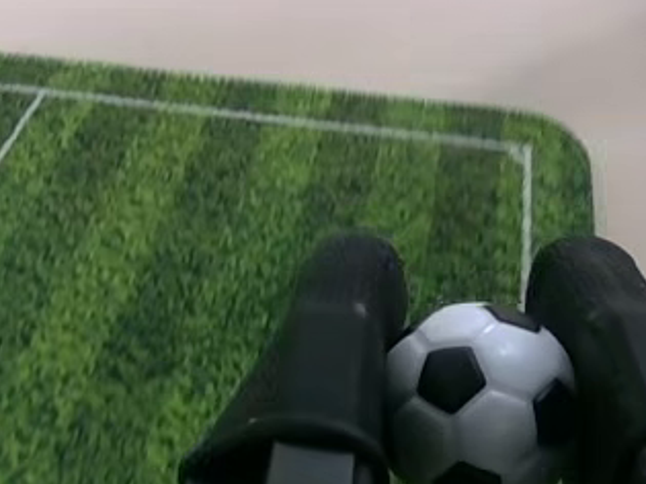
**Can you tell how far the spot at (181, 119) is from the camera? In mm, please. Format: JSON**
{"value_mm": 195}

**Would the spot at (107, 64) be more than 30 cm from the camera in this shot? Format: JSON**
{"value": false}

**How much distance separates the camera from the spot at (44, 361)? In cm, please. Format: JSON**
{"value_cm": 15.4}

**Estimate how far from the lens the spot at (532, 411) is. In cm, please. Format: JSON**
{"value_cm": 7.6}

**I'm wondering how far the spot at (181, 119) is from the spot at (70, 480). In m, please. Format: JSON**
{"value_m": 0.089}

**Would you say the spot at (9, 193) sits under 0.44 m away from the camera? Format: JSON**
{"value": true}

